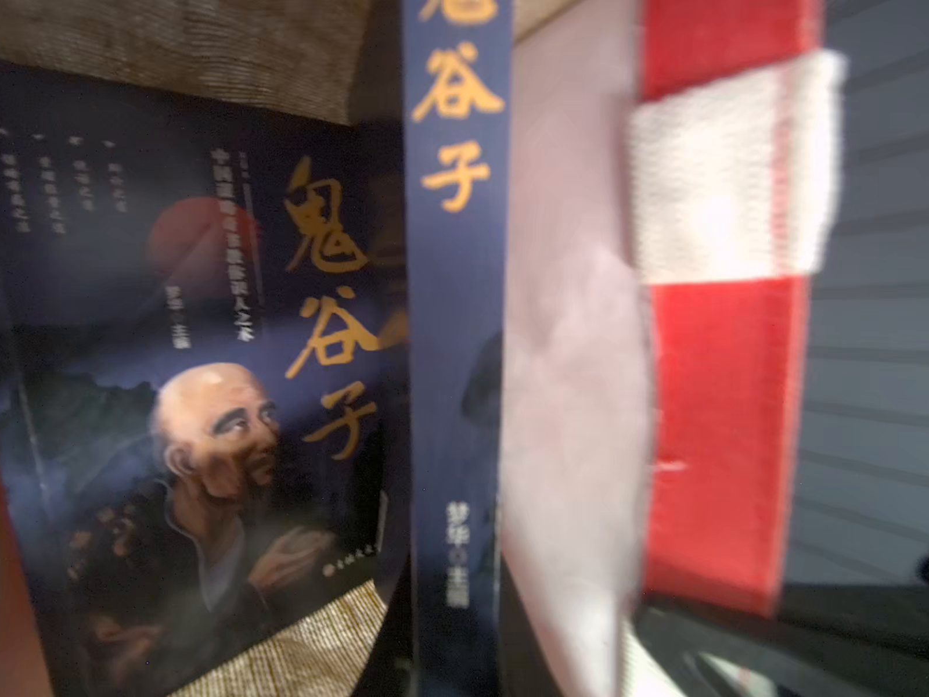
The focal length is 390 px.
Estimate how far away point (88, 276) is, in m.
0.111
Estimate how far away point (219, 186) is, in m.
0.125
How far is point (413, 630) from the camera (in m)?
0.061
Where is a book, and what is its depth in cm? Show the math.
Location: (175, 277)
Opposite edges: (133, 87), (263, 638)
Span in the image = √((263 − 133)² + (638 − 87)²) = 566 px
Actual span ≈ 18.1 cm
Distance from the camera = focal length × actual span / span in the image = 390 × 18.1 / 566 = 12.5 cm
